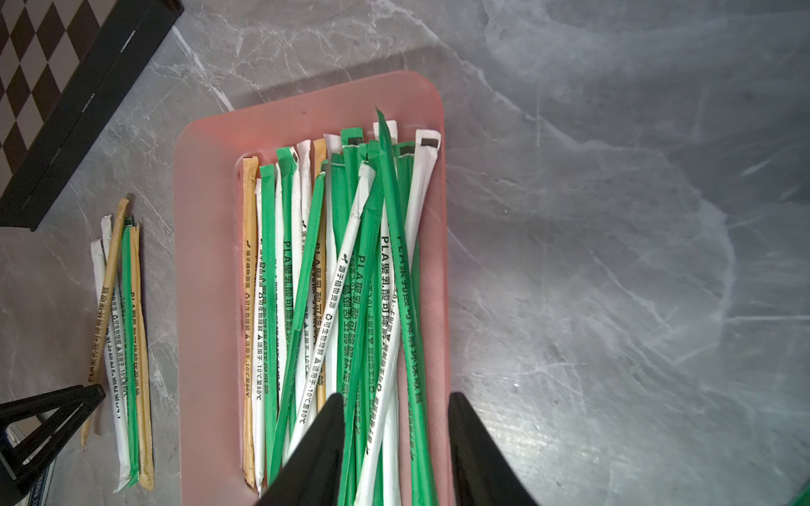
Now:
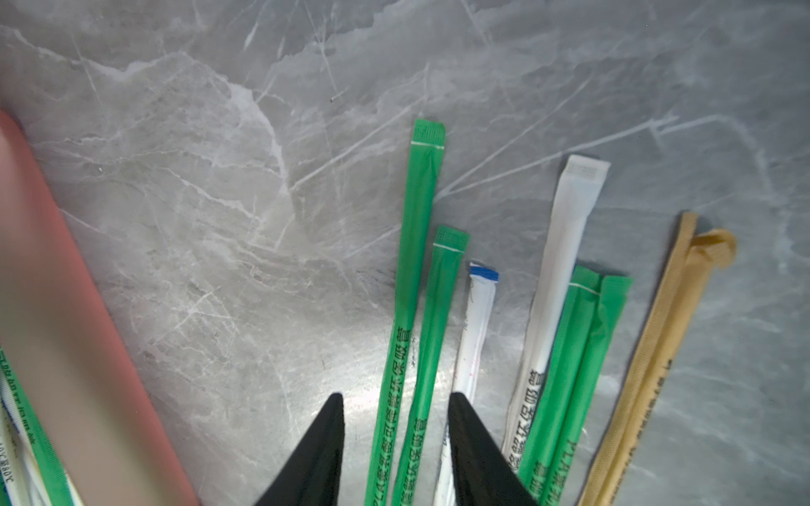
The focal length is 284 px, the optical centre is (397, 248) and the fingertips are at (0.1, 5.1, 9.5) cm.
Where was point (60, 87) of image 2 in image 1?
[502, 130]
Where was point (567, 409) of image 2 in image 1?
out of view
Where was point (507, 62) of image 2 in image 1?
out of view
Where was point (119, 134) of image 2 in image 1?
[543, 191]
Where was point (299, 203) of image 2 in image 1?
[731, 336]
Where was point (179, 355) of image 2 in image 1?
[501, 398]
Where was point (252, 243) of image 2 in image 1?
[648, 345]
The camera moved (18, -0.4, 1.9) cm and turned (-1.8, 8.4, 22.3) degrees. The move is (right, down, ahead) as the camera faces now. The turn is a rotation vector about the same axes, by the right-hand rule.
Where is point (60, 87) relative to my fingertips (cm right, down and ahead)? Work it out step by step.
Match in image 1: (502, 130)
Lens distortion: small
Corrected for the turn = (502, 130) rotated by (1.8, -8.4, -22.3) degrees = (406, 100)
Shift in x = 406 − 60 = 346 px
Pixels from centre = 406 − 397 = 9 px
Depth = (focal length × move right − pixels from centre × move ahead) / shift = (284 × 18 − 9 × 1.9) / 346 = (5112 − 17.1) / 346 = 5094.9 / 346 = 14.7 cm
Right of the camera ≈ -17.5 cm
Down from the camera ≈ -7.8 cm
From the fingertips = (right, down, depth) − fingertips = (-17.5, -7.8, 14.7) − (0.1, 5.1, 9.5) = (-17.6, -12.9, 5.2) cm
Between the fingers? no
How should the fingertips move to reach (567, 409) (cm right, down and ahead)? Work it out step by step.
Match in image 1: out of view, so can't triangulate
Estimated depth ≈ 12.0 cm
Right of the camera ≈ 7.2 cm
Down from the camera ≈ 6.4 cm
From the fingertips = (right, down, depth) − fingertips = (7.2, 6.4, 12.0) − (0.1, 5.1, 9.5) = (7.1, 1.3, 2.5) cm
Between the fingers? no
